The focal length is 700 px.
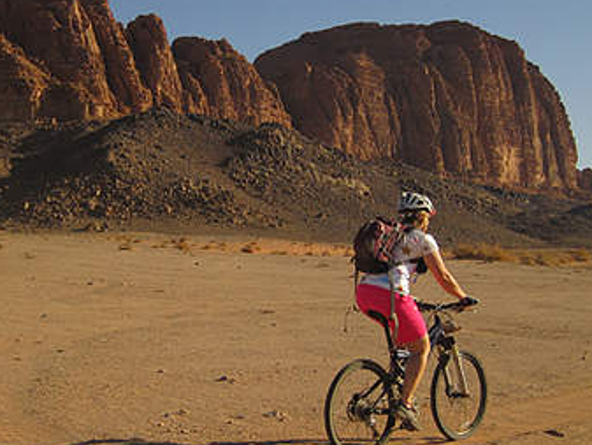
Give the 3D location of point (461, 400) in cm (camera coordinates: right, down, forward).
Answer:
(151, 164, 658)

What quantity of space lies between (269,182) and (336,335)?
184ft

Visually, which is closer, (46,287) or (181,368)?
(181,368)

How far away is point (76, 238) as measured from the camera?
40425mm

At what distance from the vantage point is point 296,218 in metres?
62.8

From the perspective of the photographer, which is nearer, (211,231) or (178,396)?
(178,396)

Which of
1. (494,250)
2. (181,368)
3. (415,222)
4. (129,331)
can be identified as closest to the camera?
(415,222)

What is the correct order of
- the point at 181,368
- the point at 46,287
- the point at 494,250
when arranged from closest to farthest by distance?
the point at 181,368
the point at 46,287
the point at 494,250

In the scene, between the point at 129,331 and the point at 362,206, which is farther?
the point at 362,206

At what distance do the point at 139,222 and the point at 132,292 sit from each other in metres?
38.2

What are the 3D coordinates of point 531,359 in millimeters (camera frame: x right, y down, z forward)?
(3428, 2018, 10594)

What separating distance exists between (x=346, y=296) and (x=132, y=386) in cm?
1037

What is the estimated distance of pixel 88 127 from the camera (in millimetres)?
74426

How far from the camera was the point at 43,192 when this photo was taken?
190 feet

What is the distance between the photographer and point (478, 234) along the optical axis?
257 ft

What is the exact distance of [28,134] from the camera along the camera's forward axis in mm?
75273

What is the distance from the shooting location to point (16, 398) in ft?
23.7

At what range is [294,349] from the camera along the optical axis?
1071cm

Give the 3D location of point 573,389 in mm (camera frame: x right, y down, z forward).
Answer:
(3339, 2028, 8786)

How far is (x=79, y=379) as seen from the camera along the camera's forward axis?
323 inches

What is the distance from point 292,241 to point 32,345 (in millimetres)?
41046

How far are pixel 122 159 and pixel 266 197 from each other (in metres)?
13.7

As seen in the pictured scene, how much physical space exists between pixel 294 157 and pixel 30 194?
27.8 meters
